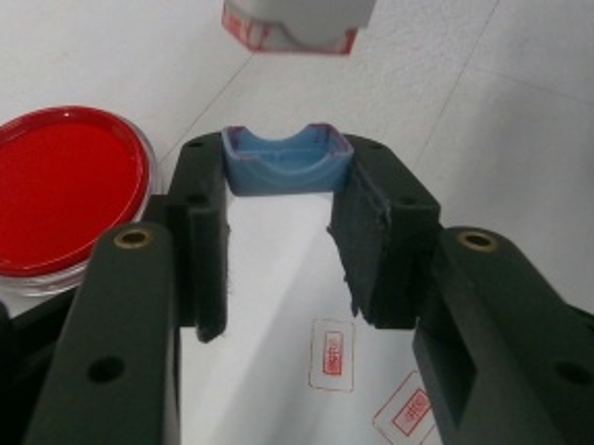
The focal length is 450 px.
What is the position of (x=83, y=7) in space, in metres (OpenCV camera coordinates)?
(-0.120, -0.121, 0.238)

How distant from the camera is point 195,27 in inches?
9.03

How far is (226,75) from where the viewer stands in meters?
0.210

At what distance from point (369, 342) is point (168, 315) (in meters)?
0.100

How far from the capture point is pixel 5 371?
0.179 ft

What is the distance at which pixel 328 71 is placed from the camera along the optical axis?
214 millimetres

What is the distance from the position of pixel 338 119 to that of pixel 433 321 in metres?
0.131

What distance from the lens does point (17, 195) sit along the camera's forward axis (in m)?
0.156

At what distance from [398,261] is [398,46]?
0.563 feet

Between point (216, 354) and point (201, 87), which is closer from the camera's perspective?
point (216, 354)

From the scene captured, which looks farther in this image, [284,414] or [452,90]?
[452,90]

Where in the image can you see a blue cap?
[288,162]

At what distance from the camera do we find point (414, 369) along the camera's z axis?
5.63 inches

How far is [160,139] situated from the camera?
18.9 cm

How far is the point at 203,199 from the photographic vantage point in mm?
78

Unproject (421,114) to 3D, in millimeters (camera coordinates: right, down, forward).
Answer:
(53, -47, 201)

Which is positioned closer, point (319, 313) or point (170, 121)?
point (319, 313)

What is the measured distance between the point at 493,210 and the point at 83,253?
5.84 inches
